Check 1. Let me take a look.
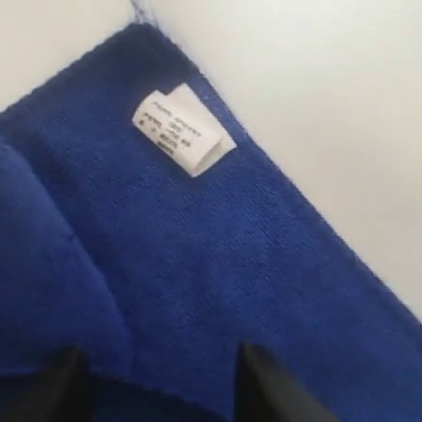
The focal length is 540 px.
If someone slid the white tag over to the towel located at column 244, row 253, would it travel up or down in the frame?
down
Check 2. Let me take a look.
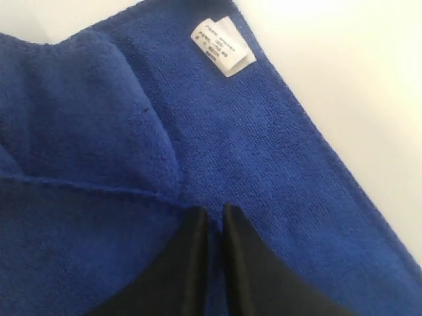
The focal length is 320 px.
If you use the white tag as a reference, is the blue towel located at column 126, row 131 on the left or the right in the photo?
left
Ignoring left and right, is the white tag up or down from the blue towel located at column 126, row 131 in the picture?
up
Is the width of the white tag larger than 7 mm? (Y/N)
Y
